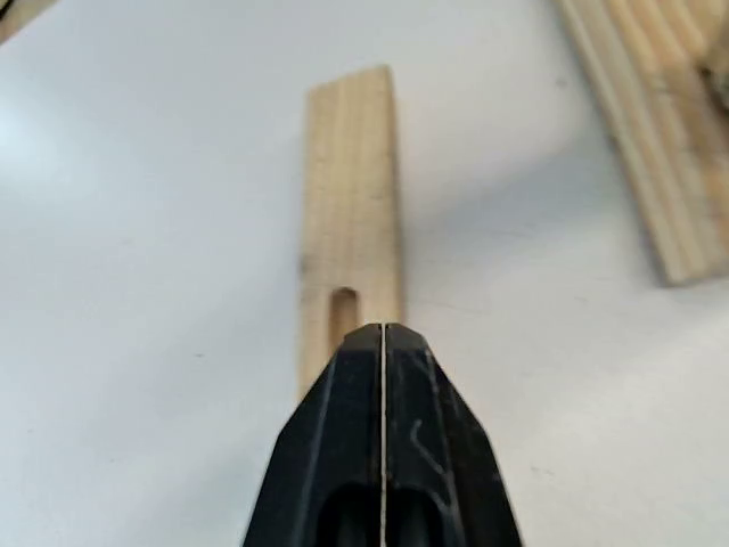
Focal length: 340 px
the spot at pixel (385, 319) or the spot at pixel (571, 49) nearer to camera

the spot at pixel (385, 319)

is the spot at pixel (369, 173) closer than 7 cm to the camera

no

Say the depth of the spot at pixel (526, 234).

13.4 cm

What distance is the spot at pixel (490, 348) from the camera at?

12.7 cm

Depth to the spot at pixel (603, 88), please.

13.6 cm

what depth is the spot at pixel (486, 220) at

14.0 cm

